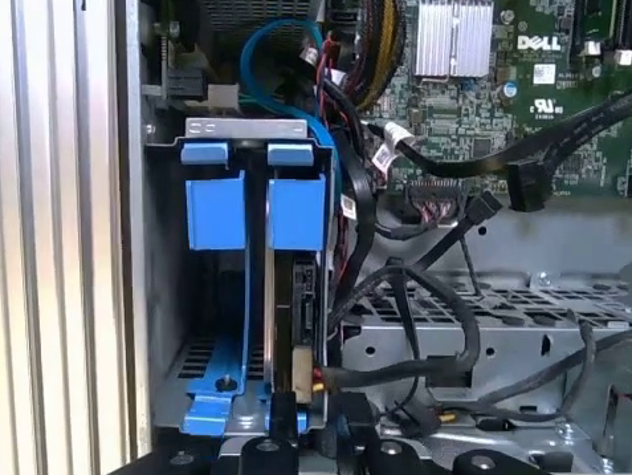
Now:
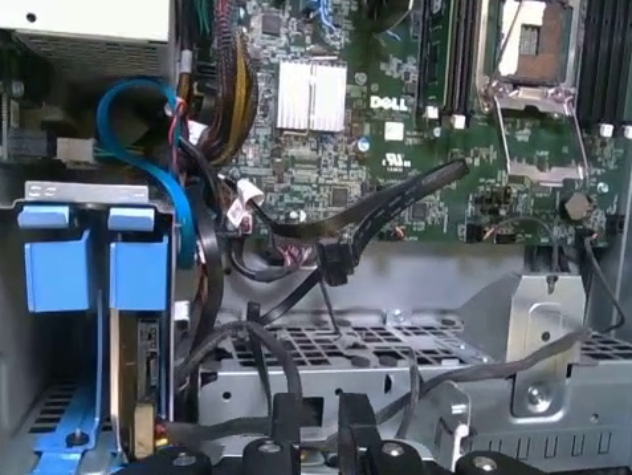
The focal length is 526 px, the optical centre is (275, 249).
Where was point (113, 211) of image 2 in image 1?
[271, 147]
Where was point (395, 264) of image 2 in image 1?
[540, 224]
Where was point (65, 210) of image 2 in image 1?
[224, 146]
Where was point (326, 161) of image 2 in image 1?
[467, 110]
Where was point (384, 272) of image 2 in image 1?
[528, 232]
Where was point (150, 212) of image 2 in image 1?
[308, 148]
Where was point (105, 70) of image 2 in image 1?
[253, 11]
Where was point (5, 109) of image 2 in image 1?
[165, 49]
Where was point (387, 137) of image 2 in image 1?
[536, 81]
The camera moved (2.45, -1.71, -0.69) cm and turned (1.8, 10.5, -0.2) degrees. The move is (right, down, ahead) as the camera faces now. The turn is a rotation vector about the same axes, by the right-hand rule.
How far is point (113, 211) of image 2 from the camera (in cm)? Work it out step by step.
In image 1: (271, 147)
Lens distortion: small
With the camera's turn undone = (271, 147) rotated by (-1.8, -10.5, 0.2) degrees = (174, 162)
Disparity in x = 174 - 113 = 61 px
Pixels from centre = 174 - 275 = -101 px
Depth = (focal length * move right - pixels from centre * move ahead) / disparity = (526 * 2.45 - (-101) * (-0.69)) / 61 = (1288.7 - 69.69) / 61 = 1219.01 / 61 = 20.0 cm
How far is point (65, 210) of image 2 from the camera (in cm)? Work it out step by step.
In image 1: (224, 146)
Lens distortion: small
With the camera's turn undone = (224, 146) rotated by (-1.8, -10.5, 0.2) degrees = (125, 159)
Disparity in x = 125 - 65 = 60 px
Pixels from centre = 125 - 275 = -150 px
Depth = (focal length * move right - pixels from centre * move ahead) / disparity = (526 * 2.45 - (-150) * (-0.69)) / 60 = (1288.7 - 103.5) / 60 = 1185.2 / 60 = 19.8 cm
